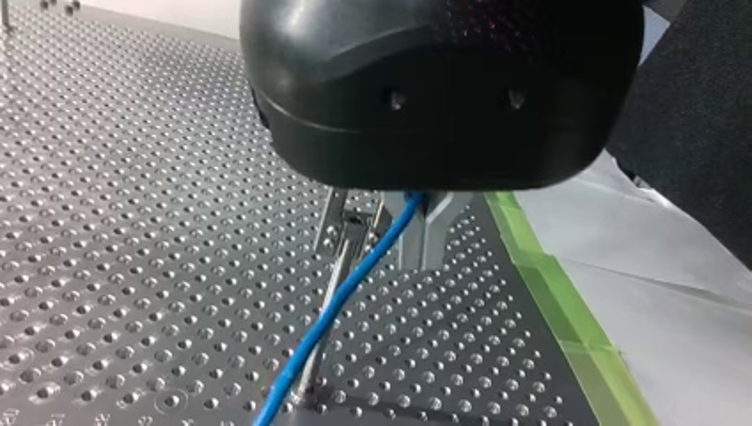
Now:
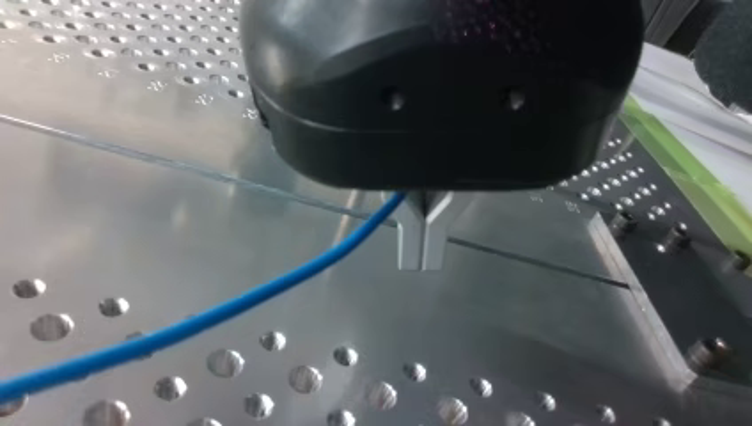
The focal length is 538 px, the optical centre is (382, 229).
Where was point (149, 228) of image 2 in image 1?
out of view
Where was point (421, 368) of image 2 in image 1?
out of view
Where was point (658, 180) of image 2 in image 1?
[553, 363]
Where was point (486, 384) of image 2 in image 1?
out of view
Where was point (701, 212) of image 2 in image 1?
[588, 398]
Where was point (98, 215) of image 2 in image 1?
out of view
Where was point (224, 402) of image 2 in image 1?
out of view
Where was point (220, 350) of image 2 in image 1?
out of view
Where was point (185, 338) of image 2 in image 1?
out of view
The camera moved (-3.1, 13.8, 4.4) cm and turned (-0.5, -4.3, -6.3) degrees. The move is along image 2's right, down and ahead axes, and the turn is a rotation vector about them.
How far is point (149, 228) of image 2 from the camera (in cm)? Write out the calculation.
Same point in image 1: out of view, so can't triangulate
Depth ~ 16.2 cm
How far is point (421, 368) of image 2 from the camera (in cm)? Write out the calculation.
Same point in image 1: out of view, so can't triangulate
Depth ~ 15.2 cm
